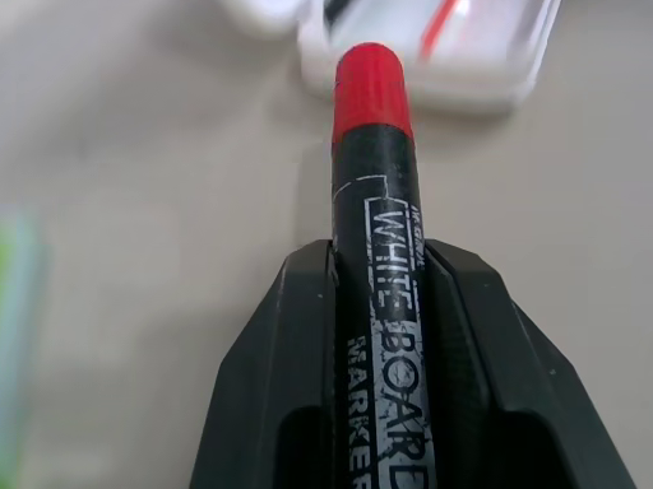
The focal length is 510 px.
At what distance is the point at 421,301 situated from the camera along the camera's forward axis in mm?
81

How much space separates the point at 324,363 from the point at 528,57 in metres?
0.13

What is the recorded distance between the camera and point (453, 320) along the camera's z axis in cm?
7.0

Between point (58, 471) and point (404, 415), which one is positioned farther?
point (58, 471)

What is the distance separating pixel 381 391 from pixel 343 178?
4.6 cm

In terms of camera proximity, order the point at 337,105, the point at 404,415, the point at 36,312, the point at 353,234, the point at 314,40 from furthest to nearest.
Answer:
1. the point at 314,40
2. the point at 36,312
3. the point at 337,105
4. the point at 353,234
5. the point at 404,415

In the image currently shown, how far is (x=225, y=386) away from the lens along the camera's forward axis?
6.2cm

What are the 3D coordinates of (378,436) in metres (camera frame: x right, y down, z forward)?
(0.007, 0.026, 0.068)

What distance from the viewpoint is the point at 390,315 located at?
0.254ft

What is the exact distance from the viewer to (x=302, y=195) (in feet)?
0.51

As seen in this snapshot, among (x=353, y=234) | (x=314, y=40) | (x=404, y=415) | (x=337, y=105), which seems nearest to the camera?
(x=404, y=415)

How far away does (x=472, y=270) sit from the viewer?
78 millimetres

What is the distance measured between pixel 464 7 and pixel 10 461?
21.3 cm

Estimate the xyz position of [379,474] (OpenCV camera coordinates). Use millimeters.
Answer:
(7, 30, 66)

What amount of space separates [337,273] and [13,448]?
10.0cm

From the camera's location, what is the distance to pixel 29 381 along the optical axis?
13.8 cm

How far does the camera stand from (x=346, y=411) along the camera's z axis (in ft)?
0.23

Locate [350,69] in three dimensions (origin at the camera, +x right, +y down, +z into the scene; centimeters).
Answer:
(0.6, -4.2, 11.9)

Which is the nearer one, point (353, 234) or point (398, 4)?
point (353, 234)

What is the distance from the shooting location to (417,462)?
2.63 inches

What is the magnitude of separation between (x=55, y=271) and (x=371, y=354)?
0.12 metres

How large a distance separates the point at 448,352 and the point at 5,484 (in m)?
0.11

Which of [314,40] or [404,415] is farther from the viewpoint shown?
[314,40]
